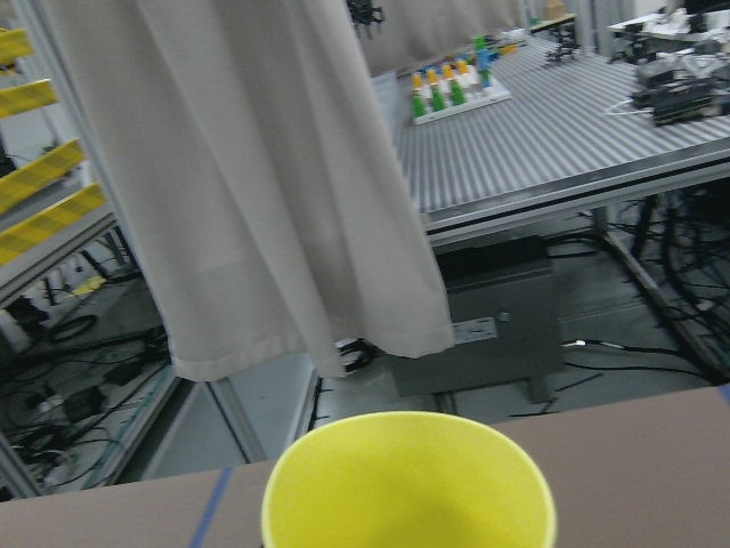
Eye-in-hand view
Seen from the camera, point (272, 192) lies at a depth of 902 millimetres.
The distance separating point (660, 399) and point (437, 207) is roughly 667 millimetres.
Depth-wise, of point (437, 207) and point (42, 227), the nearer is point (437, 207).
The real-world distance between point (42, 227) and point (292, 238) is approximately 1191 millimetres.
The depth of point (660, 399) is 392 millimetres.
Point (441, 290) sits 959 millimetres from the camera.
The range from the camera to point (375, 240) is 939 millimetres.
Along the camera's viewing axis, point (292, 238) is 937 millimetres out.
